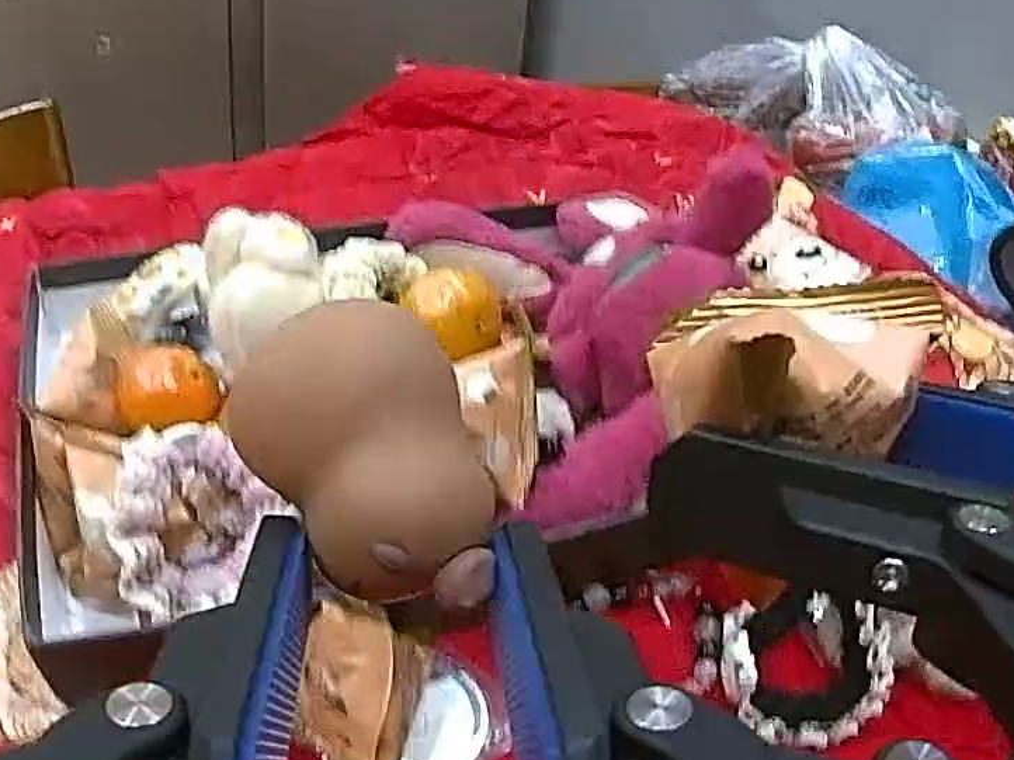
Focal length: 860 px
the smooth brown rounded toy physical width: 2.7 centimeters
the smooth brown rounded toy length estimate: 4.7 centimeters
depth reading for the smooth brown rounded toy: 11.7 centimeters
